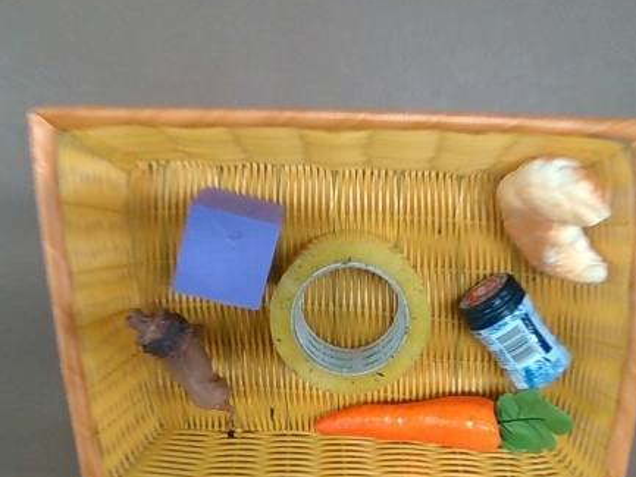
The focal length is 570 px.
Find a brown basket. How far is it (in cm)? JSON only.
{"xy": [407, 178], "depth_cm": 41.1}
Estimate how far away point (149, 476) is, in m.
0.424
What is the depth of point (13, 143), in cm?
41.8
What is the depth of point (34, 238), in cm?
43.4
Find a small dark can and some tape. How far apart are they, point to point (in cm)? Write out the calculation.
Small dark can: at (498, 310), depth ≈ 39.2 cm
Tape: at (338, 369), depth ≈ 41.0 cm
Difference across the image ≈ 11.9 cm
Depth difference = 41.0 - 39.2 = 1.8 cm
Straight-line distance = √(difference across the image² + depth difference²) = √(11.9² + 1.8²) = 12.0 cm
